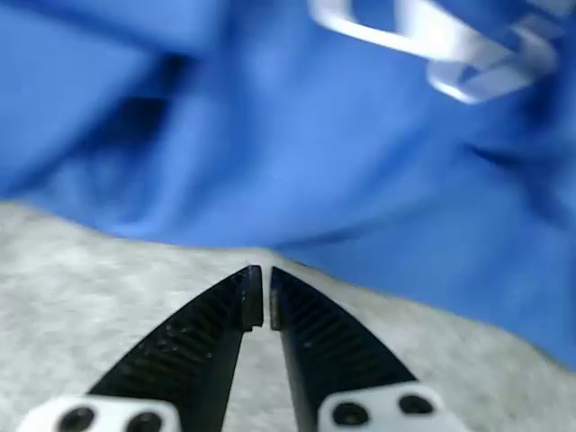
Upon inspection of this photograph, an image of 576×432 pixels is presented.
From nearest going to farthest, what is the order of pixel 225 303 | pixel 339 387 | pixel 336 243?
pixel 339 387 → pixel 225 303 → pixel 336 243

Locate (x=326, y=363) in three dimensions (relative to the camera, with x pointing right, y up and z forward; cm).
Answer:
(1.0, -3.3, 8.8)

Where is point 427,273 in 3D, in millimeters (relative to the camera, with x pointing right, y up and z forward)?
(49, -20, 134)

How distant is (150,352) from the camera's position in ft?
0.299

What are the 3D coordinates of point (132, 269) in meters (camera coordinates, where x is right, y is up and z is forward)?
(-0.047, -0.019, 0.134)

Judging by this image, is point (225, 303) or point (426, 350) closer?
point (225, 303)

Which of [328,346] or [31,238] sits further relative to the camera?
[31,238]

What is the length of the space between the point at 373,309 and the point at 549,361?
0.067 metres

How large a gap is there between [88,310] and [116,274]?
0.018 meters

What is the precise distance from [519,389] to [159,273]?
134 mm

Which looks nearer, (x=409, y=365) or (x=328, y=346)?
(x=328, y=346)

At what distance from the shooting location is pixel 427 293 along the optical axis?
5.35 inches

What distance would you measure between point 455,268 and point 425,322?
0.022 m

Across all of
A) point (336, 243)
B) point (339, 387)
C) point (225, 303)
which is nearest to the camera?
point (339, 387)

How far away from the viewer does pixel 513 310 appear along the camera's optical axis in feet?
0.448

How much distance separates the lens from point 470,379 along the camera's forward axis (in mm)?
147

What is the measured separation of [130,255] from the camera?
133mm

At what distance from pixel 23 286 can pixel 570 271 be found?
0.178 m

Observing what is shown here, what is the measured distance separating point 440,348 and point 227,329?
0.083 meters

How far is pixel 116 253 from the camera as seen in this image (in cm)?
13.2

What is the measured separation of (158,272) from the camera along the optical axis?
135mm

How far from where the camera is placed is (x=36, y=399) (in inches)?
5.96

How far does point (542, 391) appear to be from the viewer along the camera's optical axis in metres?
0.148
